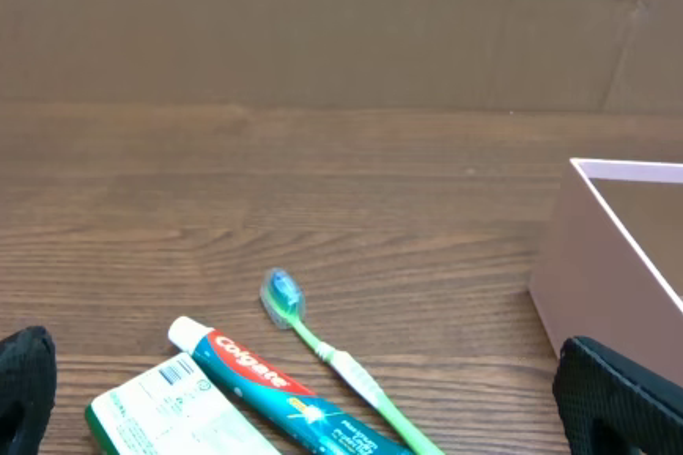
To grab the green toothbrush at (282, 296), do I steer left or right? Looks like left.
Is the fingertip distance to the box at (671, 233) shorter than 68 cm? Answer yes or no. Yes
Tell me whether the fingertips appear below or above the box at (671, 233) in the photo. The fingertips appear below the box at (671, 233) in the photo.
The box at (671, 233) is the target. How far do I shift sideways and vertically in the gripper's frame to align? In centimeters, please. Shift 23.3 cm right and 10.6 cm down.
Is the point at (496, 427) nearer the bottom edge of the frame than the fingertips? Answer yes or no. Yes.
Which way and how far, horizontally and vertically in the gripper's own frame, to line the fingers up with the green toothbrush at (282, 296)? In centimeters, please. You'd move 1.6 cm left and 13.8 cm down.
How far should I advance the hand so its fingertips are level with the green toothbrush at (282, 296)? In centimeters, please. That'd be 18.3 cm.
